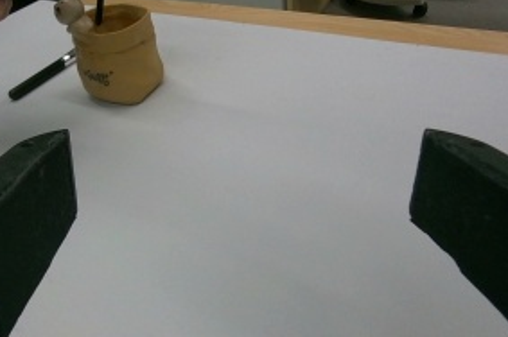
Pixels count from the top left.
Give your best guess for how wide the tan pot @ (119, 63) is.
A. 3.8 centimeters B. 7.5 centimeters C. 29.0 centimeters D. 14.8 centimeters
B.

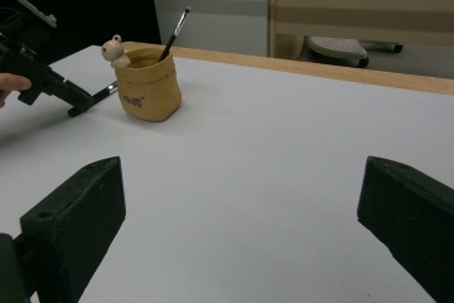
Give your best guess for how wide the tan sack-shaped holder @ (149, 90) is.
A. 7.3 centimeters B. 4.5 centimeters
A.

